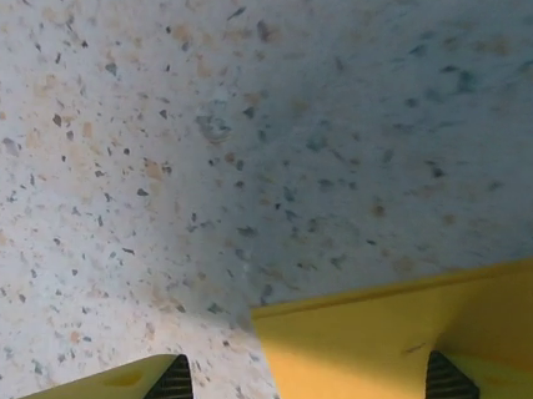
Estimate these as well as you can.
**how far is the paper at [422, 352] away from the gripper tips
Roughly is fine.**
Approx. 0.02 meters

